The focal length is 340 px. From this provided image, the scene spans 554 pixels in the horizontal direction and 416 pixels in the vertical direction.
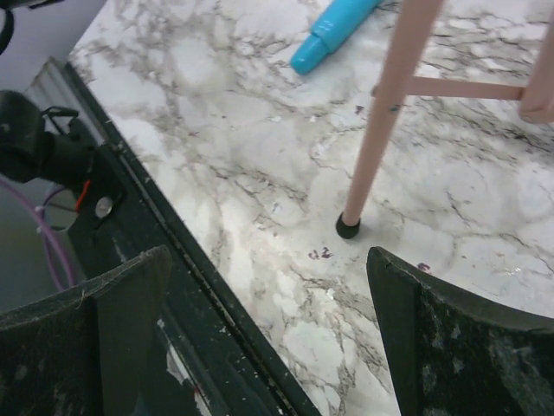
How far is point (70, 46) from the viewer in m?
0.62

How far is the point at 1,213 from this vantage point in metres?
0.57

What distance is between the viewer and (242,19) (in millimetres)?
411

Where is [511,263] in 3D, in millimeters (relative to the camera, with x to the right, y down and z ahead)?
(162, 37, 235)

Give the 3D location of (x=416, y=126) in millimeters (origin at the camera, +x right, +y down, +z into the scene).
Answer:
(116, -71, 286)

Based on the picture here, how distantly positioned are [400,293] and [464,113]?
8.76 inches

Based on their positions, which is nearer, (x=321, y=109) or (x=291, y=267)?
(x=291, y=267)

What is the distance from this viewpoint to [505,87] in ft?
0.68

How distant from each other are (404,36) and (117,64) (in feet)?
1.70

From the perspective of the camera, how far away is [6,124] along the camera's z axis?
36.0 centimetres

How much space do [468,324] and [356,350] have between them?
218 millimetres

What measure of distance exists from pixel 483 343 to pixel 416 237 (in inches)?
8.43

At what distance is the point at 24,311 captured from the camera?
8.1 cm

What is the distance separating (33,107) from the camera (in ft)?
1.28

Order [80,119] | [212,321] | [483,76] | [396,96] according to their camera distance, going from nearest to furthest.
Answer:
[396,96]
[483,76]
[212,321]
[80,119]

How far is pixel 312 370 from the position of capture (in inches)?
11.05

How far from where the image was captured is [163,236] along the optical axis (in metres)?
0.39

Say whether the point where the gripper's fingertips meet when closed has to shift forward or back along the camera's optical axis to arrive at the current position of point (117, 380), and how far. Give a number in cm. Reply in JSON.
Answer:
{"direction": "back", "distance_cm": 4.7}

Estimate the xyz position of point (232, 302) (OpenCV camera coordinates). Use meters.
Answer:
(-0.046, 0.090, 0.330)

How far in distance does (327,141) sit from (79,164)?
338 mm

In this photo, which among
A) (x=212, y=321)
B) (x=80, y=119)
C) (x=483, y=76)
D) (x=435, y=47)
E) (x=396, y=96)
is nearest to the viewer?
(x=396, y=96)

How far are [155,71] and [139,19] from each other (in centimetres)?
11.8

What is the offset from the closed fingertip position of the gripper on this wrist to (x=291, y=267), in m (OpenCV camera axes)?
(0.016, 0.032, 0.161)

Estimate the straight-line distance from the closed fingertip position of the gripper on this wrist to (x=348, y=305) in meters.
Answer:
0.16

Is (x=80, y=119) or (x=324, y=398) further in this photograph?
(x=80, y=119)

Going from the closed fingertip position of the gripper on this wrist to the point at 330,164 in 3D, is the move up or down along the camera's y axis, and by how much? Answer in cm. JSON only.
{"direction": "up", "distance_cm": 6.2}

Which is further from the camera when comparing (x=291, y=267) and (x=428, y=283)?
(x=291, y=267)
